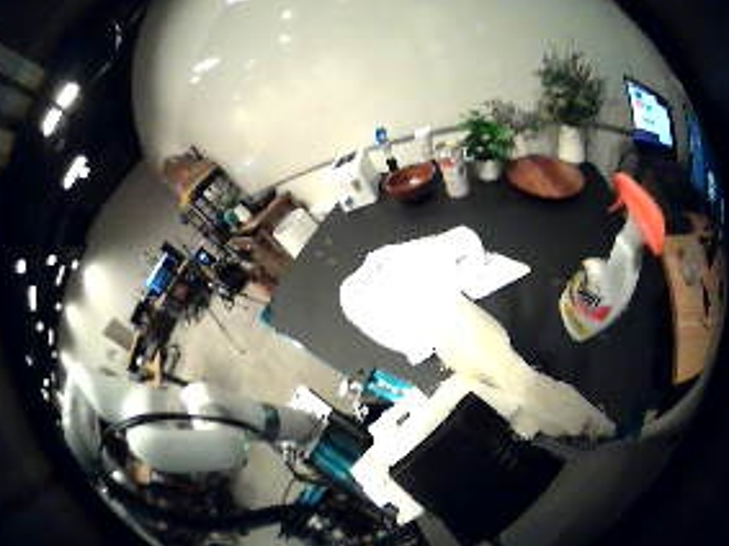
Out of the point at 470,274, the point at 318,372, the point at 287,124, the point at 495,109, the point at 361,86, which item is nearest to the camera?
the point at 470,274

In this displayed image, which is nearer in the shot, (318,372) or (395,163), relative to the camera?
(395,163)

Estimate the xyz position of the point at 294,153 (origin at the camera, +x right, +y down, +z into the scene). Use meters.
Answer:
(-0.477, -0.803, 1.139)

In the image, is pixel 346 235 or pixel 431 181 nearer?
pixel 431 181

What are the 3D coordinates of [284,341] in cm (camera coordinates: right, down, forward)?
(-71.5, 61.7, 164.4)

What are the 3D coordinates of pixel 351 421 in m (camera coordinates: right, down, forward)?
(-0.035, 0.380, 0.430)

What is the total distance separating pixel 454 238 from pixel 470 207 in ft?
0.743

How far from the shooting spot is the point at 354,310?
1.608 feet

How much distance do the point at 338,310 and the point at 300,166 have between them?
3.807 feet

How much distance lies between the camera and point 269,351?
5.449 ft

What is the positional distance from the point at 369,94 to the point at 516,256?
0.865 m

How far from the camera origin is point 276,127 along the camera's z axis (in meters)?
0.988

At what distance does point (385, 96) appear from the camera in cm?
63.7

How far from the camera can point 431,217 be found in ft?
1.921

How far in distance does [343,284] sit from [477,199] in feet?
1.632

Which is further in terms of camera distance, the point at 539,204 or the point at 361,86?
the point at 361,86

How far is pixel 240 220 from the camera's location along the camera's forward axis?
1541 millimetres

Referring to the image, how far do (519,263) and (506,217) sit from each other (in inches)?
6.79

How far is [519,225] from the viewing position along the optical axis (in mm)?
414

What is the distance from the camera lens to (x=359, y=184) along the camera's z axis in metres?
0.728

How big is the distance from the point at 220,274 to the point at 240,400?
3.496 m

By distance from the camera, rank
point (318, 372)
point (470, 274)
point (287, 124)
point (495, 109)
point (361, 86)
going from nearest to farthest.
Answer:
point (470, 274) → point (495, 109) → point (361, 86) → point (287, 124) → point (318, 372)

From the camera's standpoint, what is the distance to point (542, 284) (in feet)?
1.028
